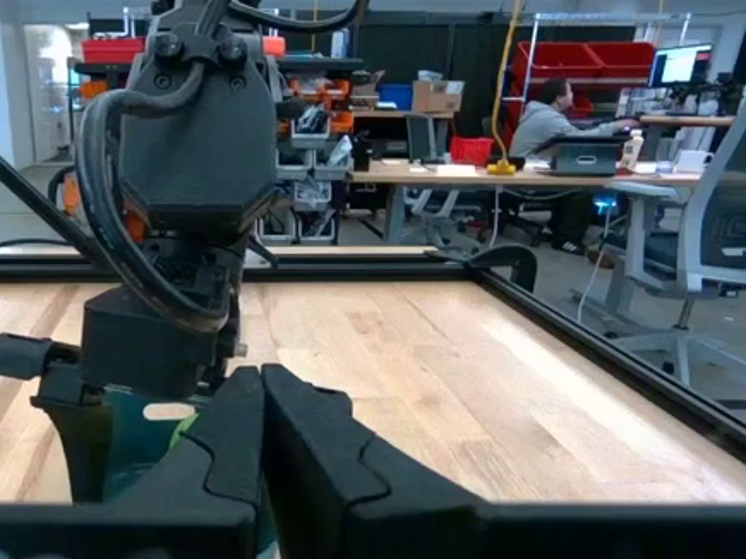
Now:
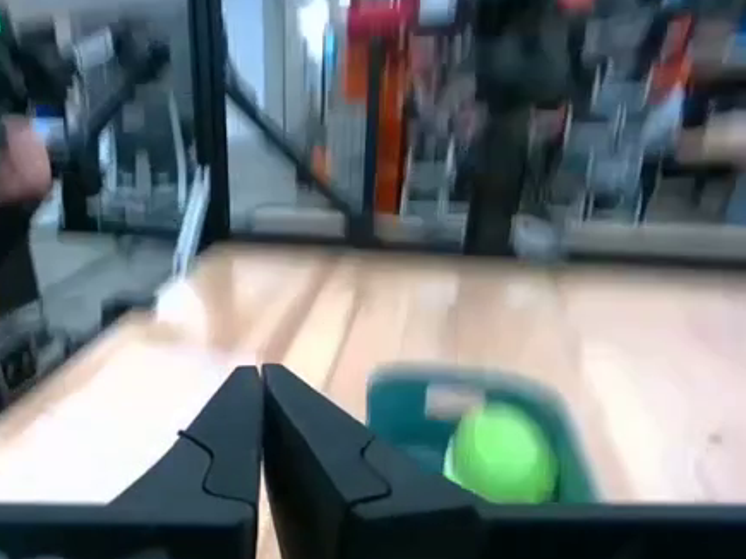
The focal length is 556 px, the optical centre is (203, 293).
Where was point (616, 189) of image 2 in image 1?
[313, 218]
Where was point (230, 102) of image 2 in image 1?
out of view
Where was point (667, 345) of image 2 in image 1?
[338, 344]
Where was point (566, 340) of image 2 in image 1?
[268, 348]
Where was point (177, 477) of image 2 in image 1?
on the gripper
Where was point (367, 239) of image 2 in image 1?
[104, 271]
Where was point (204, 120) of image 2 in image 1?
out of view
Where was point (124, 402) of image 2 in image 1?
out of view
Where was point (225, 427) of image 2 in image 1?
on the gripper
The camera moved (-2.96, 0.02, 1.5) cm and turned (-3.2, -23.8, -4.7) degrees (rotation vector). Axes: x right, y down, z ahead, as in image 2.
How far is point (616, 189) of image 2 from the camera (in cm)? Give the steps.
Match in image 1: (313, 218)
Lens distortion: small
Without the rotation = (313, 218) rotated by (3.2, 23.8, 4.7) degrees = (604, 189)
Shift in x = 604 − 616 = -12 px
Pixels from centre = 604 − 203 = 401 px
Depth = (focal length × move right − pixels from centre × move ahead) ÷ shift = (556 × (-2.96) − 401 × 1.5) ÷ (-12) = (-1645.76 − 601.5) ÷ (-12) = -2247.26 ÷ (-12) = 187.3 cm
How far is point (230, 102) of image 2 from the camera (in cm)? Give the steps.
Match in image 1: out of view, so can't triangulate
Estimated depth ≈ 73.4 cm
